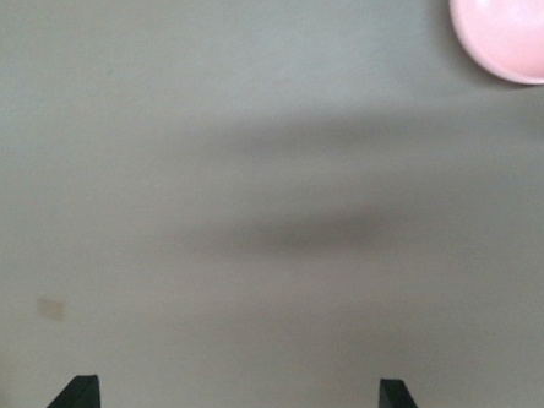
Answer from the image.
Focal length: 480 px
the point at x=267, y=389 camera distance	50 cm
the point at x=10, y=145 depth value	47 cm
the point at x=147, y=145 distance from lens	46 cm
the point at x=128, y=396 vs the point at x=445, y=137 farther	the point at x=128, y=396
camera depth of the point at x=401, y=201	44 cm
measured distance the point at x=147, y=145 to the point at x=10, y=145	14 cm
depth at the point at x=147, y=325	50 cm
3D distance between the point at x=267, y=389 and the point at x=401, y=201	25 cm
